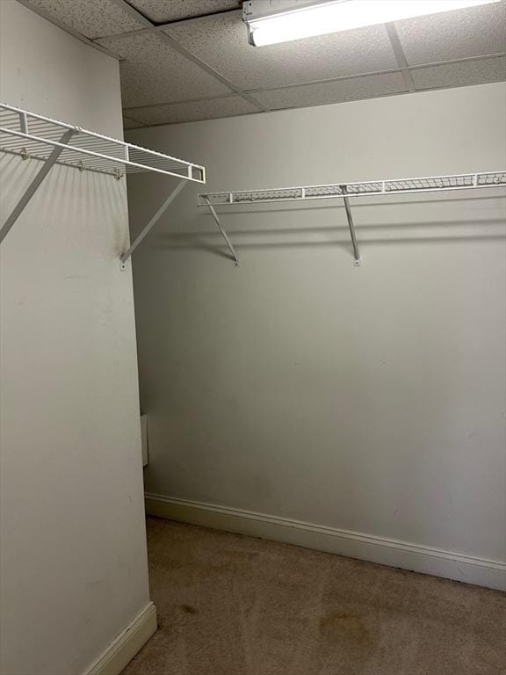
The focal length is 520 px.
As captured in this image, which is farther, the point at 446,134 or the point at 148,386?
the point at 148,386

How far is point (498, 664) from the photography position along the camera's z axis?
2016mm

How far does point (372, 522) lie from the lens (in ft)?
8.79

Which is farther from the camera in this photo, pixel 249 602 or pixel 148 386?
pixel 148 386

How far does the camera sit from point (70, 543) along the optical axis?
1769 mm

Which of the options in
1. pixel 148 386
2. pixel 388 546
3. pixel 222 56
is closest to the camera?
pixel 222 56

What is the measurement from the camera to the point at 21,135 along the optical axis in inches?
41.3

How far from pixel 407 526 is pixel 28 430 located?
6.21 ft

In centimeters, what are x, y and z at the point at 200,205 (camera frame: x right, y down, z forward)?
(-25, -64, 254)

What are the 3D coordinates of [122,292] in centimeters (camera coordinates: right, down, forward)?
(-49, -17, 195)

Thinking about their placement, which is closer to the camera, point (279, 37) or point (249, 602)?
point (279, 37)

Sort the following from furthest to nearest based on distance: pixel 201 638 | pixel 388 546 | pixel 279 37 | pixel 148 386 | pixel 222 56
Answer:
pixel 148 386 → pixel 388 546 → pixel 201 638 → pixel 222 56 → pixel 279 37

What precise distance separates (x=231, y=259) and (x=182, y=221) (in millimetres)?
366

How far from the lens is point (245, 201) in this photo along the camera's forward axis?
7.88 feet

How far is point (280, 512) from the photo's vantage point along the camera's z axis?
289cm

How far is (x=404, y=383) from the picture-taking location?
99.0 inches

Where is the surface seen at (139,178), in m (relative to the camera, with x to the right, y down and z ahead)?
(-0.64, -0.90, 2.94)

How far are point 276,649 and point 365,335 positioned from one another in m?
1.43

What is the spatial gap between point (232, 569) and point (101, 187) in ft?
6.36

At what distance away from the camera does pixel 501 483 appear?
2389 millimetres

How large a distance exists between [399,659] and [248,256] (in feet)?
6.34

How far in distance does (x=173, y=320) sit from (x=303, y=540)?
1.41 m

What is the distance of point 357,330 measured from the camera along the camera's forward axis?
2572 mm
